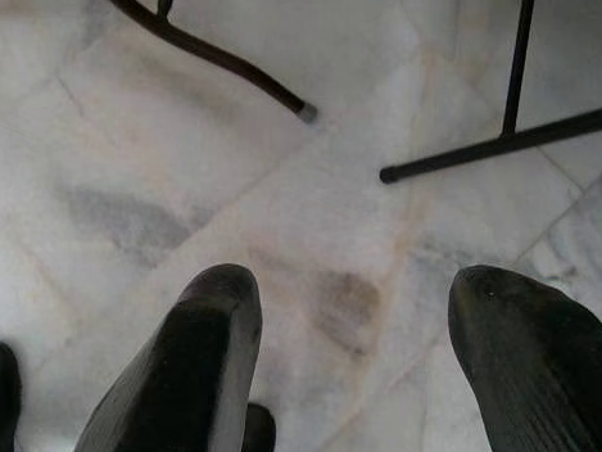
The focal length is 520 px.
line length the surface at (x=76, y=243) to the surface at (x=592, y=224): 28.3 inches
straight-line distance the surface at (x=561, y=329) to the surface at (x=370, y=288): 25.2 inches
measured depth of the surface at (x=16, y=198): 27.6 inches
the surface at (x=370, y=288) behind the surface at (x=561, y=329) (depth): 25.0 inches
the surface at (x=384, y=348) z-depth: 27.0 inches
